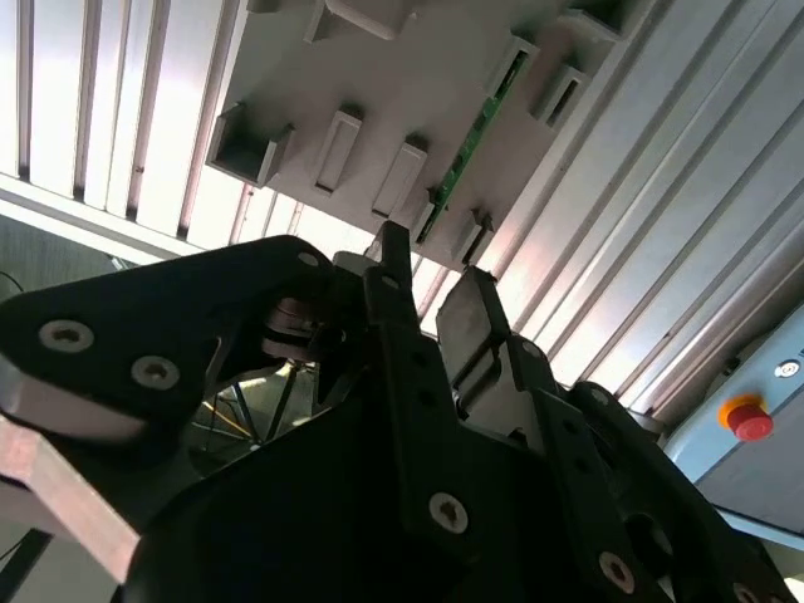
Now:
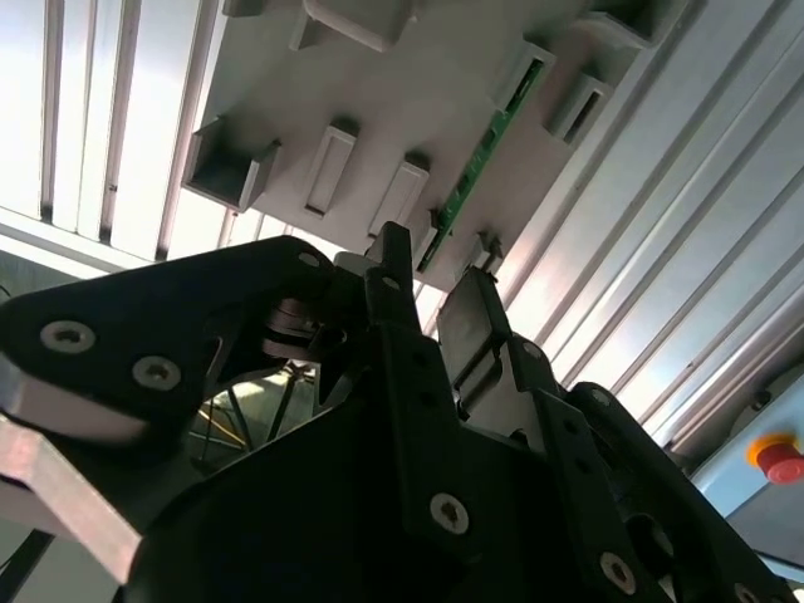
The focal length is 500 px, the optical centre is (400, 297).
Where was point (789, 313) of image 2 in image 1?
[755, 285]
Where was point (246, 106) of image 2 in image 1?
[263, 93]
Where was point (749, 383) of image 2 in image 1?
[721, 352]
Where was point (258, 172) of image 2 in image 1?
[274, 153]
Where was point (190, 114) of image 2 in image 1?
[212, 101]
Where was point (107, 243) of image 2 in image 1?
[133, 220]
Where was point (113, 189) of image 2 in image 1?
[140, 170]
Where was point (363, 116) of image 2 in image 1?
[368, 102]
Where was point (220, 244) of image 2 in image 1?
[236, 222]
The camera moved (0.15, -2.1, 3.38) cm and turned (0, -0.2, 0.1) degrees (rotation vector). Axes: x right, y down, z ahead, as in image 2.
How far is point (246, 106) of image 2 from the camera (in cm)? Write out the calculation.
Same point in image 1: (263, 93)
Lens distortion: small
Corrected for the turn = (263, 93) rotated by (0, 0.2, -0.1) degrees = (265, 93)
Parallax in x = 265 − 246 = 19 px
Pixels from centre = 265 − 400 = -135 px
Depth = (focal length × move right − pixels from centre × move ahead) / parallax = (500 × 0.15 − (-135) × 3.38) / 19 = (75 − (-456.3)) / 19 = 531.3 / 19 = 28.0 cm
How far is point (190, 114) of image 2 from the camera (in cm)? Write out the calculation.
Same point in image 1: (212, 101)
Lens distortion: small
Corrected for the turn = (212, 101) rotated by (0, 0.2, -0.1) degrees = (214, 102)
Parallax in x = 214 − 190 = 24 px
Pixels from centre = 214 − 400 = -186 px
Depth = (focal length × move right − pixels from centre × move ahead) / parallax = (500 × 0.15 − (-186) × 3.38) / 24 = (75 − (-628.68)) / 24 = 703.68 / 24 = 29.3 cm
